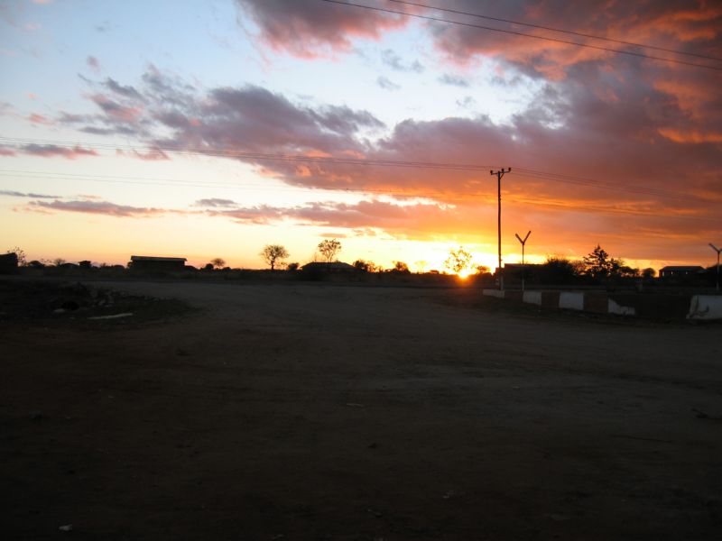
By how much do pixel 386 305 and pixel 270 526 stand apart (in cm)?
2028

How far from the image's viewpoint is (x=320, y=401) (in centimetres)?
791

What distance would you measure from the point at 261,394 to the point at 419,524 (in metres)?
4.55

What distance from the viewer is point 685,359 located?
43.4 ft

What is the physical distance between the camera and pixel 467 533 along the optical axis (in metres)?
4.02

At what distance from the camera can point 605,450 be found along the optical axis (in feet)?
19.3

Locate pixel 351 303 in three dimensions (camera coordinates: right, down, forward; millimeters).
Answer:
(-417, 1448, 24234)

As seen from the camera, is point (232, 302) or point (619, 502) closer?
point (619, 502)

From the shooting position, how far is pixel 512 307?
24734mm

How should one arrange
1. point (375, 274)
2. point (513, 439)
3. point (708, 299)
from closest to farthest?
point (513, 439)
point (708, 299)
point (375, 274)

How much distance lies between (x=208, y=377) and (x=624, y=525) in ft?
22.4

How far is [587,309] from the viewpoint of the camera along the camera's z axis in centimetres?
2412

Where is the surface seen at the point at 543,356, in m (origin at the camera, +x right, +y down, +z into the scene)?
(4.13, 1.95, 12.45)

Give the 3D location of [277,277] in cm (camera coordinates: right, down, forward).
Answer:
(-957, 78, 6319)

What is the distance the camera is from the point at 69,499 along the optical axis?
4414 mm

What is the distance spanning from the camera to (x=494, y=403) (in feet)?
26.1

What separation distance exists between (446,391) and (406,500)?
4181 millimetres

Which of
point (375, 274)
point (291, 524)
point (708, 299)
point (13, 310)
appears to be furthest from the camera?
point (375, 274)

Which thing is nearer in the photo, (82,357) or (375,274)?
(82,357)

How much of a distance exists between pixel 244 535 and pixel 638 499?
3.22 m

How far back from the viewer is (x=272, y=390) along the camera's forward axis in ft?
27.9

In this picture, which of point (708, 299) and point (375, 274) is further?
point (375, 274)

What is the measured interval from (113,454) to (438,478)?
3.19 meters
